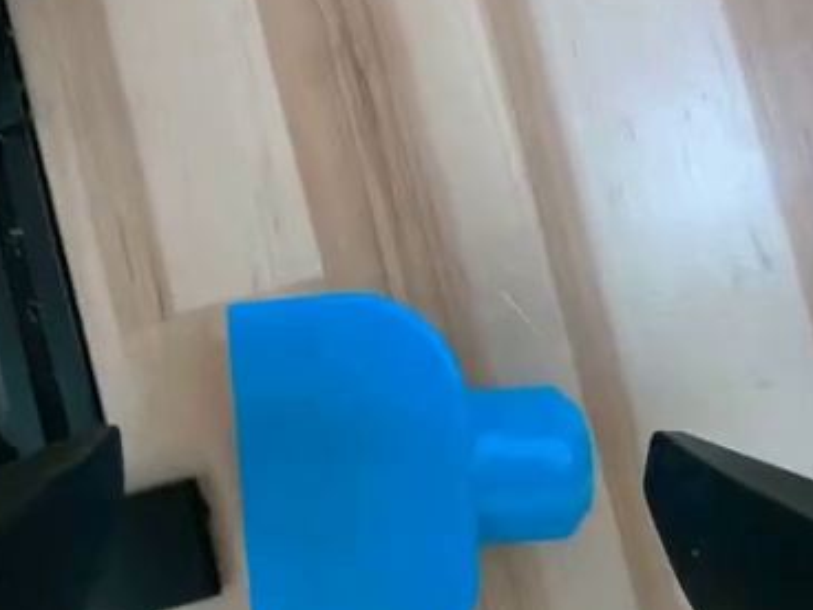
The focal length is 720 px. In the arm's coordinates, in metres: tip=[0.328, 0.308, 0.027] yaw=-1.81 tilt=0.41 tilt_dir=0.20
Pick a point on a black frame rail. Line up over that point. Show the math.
Black frame rail: pixel (23, 354)
Spot straight below the gripper: (393, 454)
Error right in the picture ≈ -0.085 m
Error up in the picture ≈ 0.015 m
Picture right, in the arm's axes = (cos(yaw), sin(yaw)) = (cos(-1.81), sin(-1.81)) = (-0.237, -0.972)
Picture up, in the arm's axes = (-sin(yaw), cos(yaw)) = (0.972, -0.237)
Move = error right × picture right + error up × picture up = -0.085 × (-0.237, -0.972) + 0.015 × (0.972, -0.237) = (0.035, 0.079) m
New position = tip + move = (0.328, 0.308) + (0.035, 0.079) = (0.363, 0.387) m
Distance to move = √(0.035² + 0.079²) = 0.086 m
Lined up already (within 0.02 m)? 0.086 ≥ 0.02, so no
